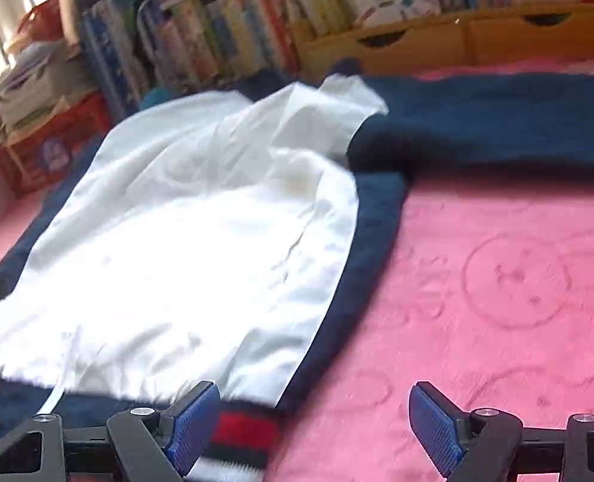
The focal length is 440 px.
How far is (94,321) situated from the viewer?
11.55 inches

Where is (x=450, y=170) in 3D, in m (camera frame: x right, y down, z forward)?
(0.119, -0.056, 0.339)

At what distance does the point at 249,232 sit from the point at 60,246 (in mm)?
236

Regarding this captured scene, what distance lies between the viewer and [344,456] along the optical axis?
172 millimetres

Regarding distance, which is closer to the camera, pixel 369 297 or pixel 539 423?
pixel 539 423

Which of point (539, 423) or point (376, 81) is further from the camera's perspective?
point (376, 81)

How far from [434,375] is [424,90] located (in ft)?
1.074

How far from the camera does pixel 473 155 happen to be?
304mm

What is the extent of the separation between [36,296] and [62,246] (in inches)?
3.07

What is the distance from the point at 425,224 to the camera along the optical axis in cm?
29.3

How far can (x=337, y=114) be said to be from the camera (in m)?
0.365

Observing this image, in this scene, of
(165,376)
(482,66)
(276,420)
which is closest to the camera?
(276,420)

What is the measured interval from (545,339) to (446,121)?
21.9 centimetres

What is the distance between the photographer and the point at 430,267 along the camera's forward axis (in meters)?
0.256

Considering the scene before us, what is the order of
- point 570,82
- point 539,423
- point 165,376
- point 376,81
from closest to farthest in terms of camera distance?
point 539,423
point 165,376
point 570,82
point 376,81

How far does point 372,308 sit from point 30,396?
0.716ft

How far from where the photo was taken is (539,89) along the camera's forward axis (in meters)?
0.353

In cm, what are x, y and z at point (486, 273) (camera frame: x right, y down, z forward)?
(10.4, 1.7, 23.6)

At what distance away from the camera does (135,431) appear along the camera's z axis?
0.082 metres

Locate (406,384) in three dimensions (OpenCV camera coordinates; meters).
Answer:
(0.049, 0.064, 0.192)

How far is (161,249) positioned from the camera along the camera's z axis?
1.197 ft

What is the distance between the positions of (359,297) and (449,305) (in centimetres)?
4.8

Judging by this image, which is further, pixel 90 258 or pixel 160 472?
pixel 90 258
